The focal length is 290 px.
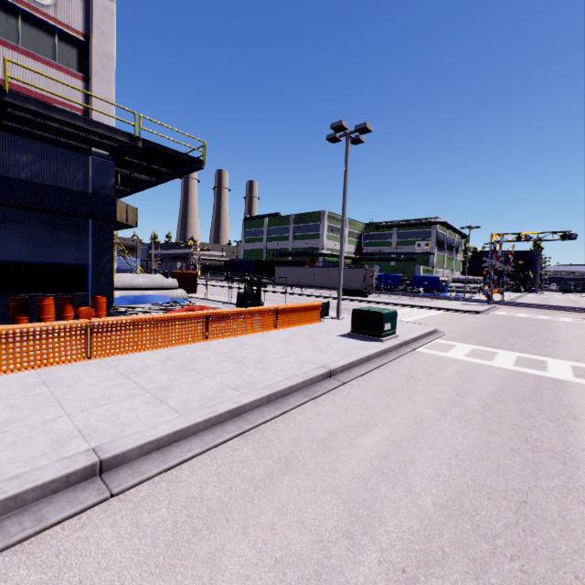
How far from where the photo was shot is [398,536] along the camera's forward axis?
299 centimetres

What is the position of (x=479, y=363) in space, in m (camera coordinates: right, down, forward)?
(6.07, 2.30, 9.49)

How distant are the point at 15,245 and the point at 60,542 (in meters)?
13.7

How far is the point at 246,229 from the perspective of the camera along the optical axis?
72.1 metres

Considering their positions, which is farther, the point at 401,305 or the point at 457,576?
the point at 401,305

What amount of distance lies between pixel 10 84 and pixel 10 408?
13.8 metres

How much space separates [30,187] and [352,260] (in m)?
58.2

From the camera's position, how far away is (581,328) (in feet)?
60.5

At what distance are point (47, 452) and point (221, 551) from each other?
259 cm

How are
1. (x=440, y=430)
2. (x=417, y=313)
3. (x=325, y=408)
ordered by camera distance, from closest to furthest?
(x=440, y=430) < (x=325, y=408) < (x=417, y=313)

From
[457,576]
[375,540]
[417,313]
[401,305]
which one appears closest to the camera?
[457,576]

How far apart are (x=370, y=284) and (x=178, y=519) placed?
33.5m

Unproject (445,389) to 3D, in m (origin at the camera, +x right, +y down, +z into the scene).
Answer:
(3.69, 2.35, 7.05)

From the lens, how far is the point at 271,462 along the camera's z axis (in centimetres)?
405

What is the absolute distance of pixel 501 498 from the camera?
3572mm

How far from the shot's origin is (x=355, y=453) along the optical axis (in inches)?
171

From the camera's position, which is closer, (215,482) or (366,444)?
(215,482)

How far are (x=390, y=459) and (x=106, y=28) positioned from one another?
20.1 m

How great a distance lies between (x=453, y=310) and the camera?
81.8ft

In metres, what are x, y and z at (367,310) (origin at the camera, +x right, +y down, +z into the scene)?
(2.88, 0.68, 11.16)

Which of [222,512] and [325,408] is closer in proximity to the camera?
[222,512]

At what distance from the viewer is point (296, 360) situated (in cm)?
799

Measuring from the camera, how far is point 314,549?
2.80 meters
